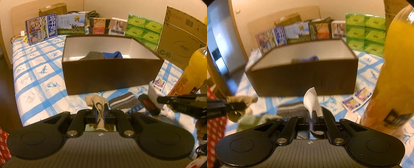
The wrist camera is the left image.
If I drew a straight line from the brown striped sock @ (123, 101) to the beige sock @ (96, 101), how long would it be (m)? 0.152
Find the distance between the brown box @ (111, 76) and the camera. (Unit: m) 0.273
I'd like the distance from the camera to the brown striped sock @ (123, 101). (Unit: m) 0.264
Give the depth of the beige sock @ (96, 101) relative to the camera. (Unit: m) 0.131
